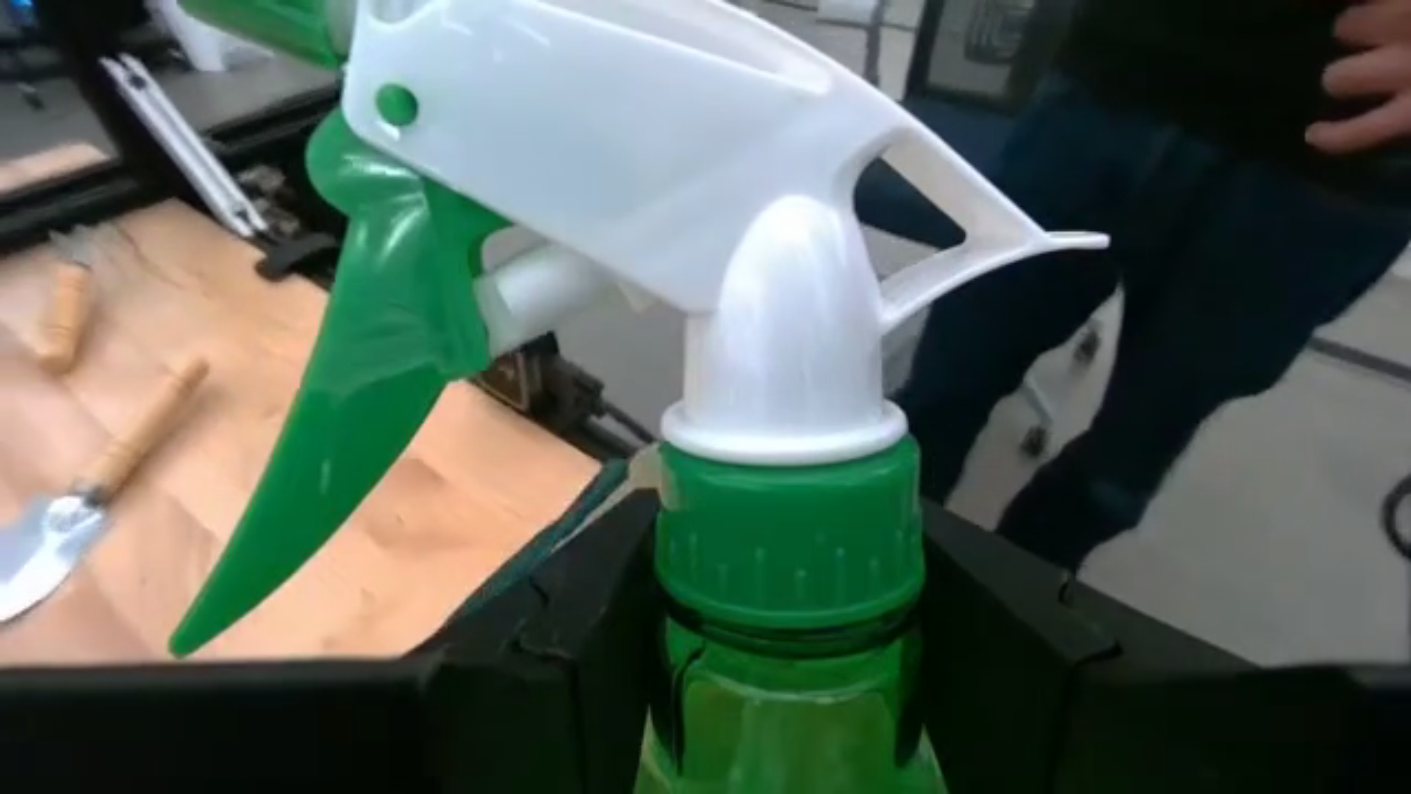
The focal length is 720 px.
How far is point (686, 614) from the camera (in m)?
0.077
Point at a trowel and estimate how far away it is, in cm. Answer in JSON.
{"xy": [47, 543], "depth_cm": 33.3}
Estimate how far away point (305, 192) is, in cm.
67.0
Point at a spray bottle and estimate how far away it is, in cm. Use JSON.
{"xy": [640, 129], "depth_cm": 6.9}
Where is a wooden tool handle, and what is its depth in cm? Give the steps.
Position in the image: (124, 453)
Opposite edges: (91, 494), (200, 358)
Span in the image = √((200 - 91)² + (494 - 358)²) = 174 px
True span ≈ 9.4 cm
Distance from the camera = focal length × true span / span in the image = 720 × 9.4 / 174 = 38.9 cm
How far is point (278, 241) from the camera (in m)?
0.544
